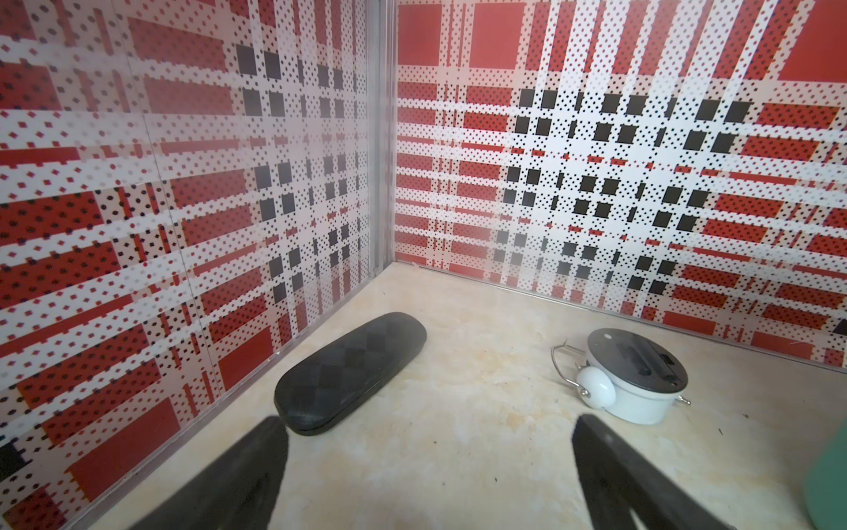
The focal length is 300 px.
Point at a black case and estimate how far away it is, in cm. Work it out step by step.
Location: (350, 372)
Opposite edges: (331, 342), (370, 398)
Span in pixels = sqrt((370 - 331)**2 + (398 - 342)**2) = 68 px
True span ~ 6.2 cm
Distance = focal length * true span / span in pixels = 300 * 6.2 / 68 = 27.4 cm
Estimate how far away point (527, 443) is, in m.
0.26
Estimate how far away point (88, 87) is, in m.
0.19
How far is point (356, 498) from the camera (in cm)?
21.3
